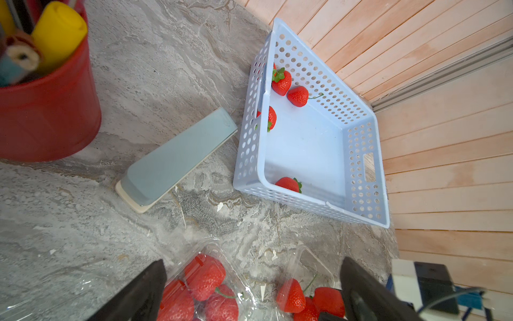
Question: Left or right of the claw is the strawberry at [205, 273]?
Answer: left

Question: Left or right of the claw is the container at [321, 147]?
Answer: right

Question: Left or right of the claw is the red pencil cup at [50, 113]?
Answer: left

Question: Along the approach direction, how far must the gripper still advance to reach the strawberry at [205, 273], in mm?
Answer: 56 mm

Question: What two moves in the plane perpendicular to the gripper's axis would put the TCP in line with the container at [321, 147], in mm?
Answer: right 161 mm; down 68 mm

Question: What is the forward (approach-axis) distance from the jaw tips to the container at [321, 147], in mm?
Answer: 324 mm

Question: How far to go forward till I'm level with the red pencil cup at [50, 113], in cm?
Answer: 4.8 cm

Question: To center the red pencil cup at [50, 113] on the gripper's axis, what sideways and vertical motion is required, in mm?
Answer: left 121 mm; up 65 mm

